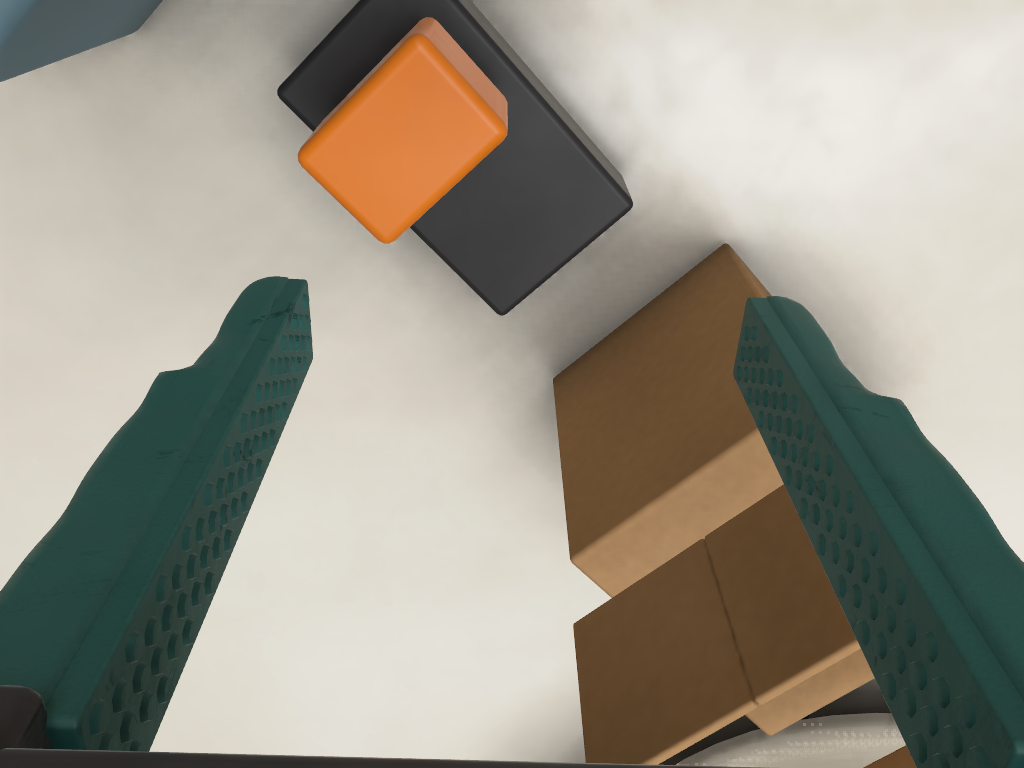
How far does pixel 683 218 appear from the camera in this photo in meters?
0.375

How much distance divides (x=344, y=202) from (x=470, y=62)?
6.3cm

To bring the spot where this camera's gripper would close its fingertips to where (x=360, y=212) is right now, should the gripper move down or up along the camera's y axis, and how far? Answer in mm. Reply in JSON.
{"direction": "up", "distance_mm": 43}

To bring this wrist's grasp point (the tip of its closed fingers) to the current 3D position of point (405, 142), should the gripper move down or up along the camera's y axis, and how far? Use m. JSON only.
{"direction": "up", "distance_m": 0.061}

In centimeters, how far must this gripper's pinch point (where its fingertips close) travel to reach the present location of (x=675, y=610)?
11.3

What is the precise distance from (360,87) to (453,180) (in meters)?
0.038

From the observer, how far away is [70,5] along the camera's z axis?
0.789ft

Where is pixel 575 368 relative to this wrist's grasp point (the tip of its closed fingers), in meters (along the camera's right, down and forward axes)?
(0.026, 0.004, 0.232)

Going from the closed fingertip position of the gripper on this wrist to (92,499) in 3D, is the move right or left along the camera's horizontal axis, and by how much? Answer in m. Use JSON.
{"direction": "left", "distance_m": 0.051}

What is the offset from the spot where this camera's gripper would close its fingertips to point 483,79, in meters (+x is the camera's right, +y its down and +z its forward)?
(-0.012, -0.087, 0.117)

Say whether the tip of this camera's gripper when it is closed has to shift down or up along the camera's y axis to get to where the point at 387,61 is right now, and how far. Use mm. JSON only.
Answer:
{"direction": "up", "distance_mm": 82}

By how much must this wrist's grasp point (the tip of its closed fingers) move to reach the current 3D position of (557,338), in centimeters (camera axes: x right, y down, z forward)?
(1.8, -1.0, 23.5)

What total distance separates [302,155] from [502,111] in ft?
0.206

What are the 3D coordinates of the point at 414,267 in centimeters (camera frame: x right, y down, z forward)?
(-4.3, -5.1, 38.5)

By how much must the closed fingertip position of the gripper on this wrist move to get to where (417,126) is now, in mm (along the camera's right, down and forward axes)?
(-31, -66, 94)

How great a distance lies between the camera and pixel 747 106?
0.353 meters

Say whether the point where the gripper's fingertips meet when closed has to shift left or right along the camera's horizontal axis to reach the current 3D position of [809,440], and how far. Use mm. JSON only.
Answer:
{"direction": "right", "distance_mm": 41}

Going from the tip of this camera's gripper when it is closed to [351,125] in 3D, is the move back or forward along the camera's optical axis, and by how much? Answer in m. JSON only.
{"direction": "forward", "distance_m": 0.094}

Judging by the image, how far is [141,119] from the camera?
0.354 meters

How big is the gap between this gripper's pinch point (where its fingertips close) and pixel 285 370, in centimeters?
4.6
